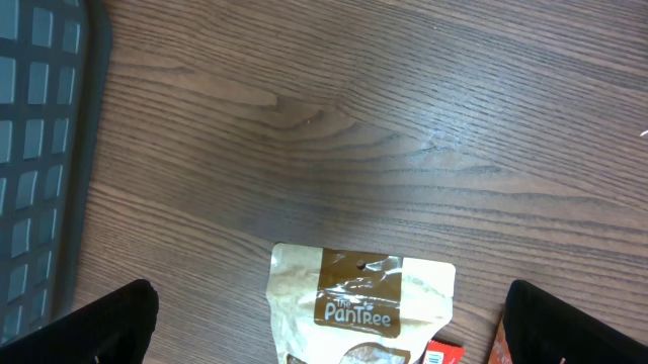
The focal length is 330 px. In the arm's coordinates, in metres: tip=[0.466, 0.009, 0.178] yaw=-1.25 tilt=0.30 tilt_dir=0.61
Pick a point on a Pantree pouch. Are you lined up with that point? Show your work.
Pantree pouch: pixel (360, 303)
Going straight down, the gripper lands at: (344, 187)
Error right in the picture ≈ 0.016 m
Error up in the picture ≈ -0.094 m
Picture right, in the arm's axes = (cos(yaw), sin(yaw)) = (cos(-1.25), sin(-1.25)) = (0.315, -0.949)
Picture up, in the arm's axes = (-sin(yaw), cos(yaw)) = (0.949, 0.315)
Move = error right × picture right + error up × picture up = 0.016 × (0.315, -0.949) + (-0.094) × (0.949, 0.315) = (-0.084, -0.045) m
Target = tip + move = (0.466, 0.009) + (-0.084, -0.045) = (0.382, -0.036) m
Length of the move = √((-0.084)² + (-0.045)²) = 0.095 m
Lined up (within 0.02 m)? 0.095 ≥ 0.02, so no
